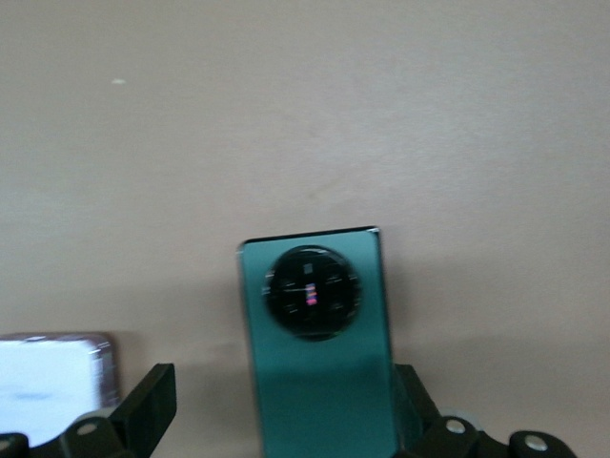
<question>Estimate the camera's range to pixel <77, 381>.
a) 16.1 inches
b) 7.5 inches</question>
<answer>b</answer>
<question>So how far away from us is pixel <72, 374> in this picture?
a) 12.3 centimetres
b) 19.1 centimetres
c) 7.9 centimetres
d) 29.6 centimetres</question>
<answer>b</answer>
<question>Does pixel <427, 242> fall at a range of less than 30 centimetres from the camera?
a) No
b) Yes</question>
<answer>b</answer>
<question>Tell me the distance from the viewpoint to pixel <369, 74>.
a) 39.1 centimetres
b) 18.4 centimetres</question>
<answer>b</answer>
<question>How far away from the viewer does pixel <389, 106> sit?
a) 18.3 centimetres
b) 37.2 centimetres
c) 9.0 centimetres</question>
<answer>a</answer>
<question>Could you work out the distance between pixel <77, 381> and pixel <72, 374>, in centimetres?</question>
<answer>0.4 centimetres</answer>
